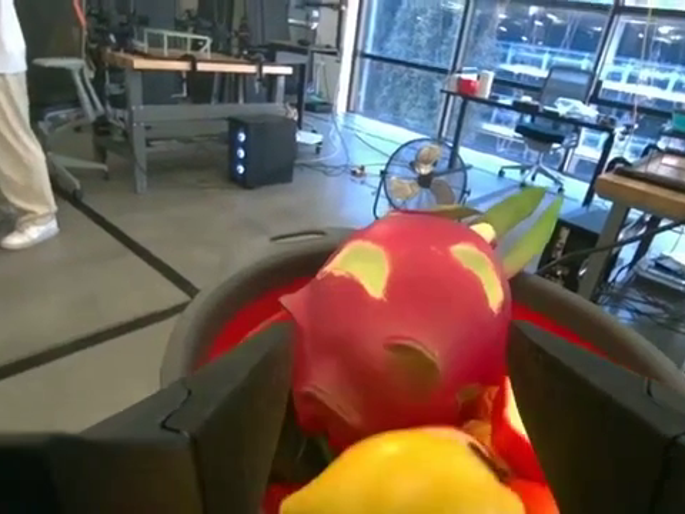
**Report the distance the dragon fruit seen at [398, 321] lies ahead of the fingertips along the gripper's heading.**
4.1 centimeters

